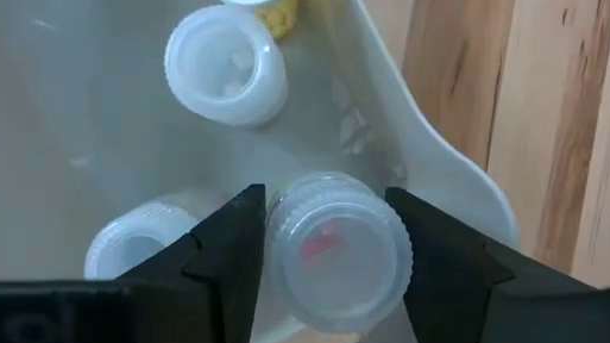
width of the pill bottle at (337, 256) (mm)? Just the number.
31
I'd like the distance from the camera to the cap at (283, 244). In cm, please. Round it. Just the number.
8
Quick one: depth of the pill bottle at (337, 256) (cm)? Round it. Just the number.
8
